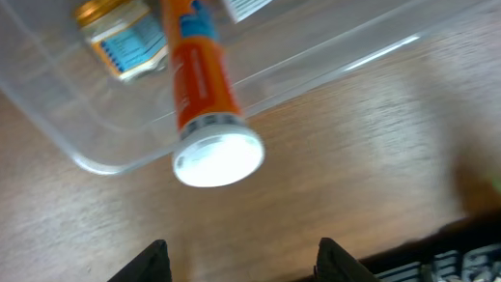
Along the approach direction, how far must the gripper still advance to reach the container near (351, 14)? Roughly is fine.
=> roughly 18 cm
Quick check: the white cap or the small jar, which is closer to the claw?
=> the white cap
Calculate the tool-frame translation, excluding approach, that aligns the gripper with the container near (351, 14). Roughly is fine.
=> right: 8 cm, then up: 6 cm
